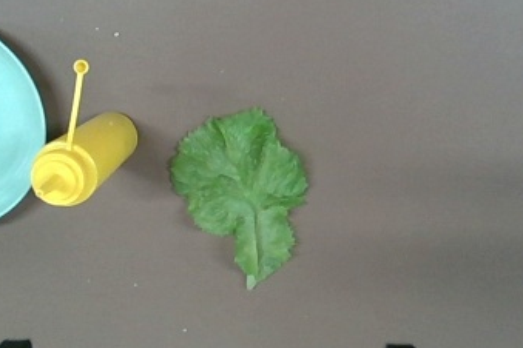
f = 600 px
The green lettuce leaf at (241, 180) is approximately 11 centimetres in width.
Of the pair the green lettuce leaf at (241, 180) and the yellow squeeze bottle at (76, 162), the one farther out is the green lettuce leaf.
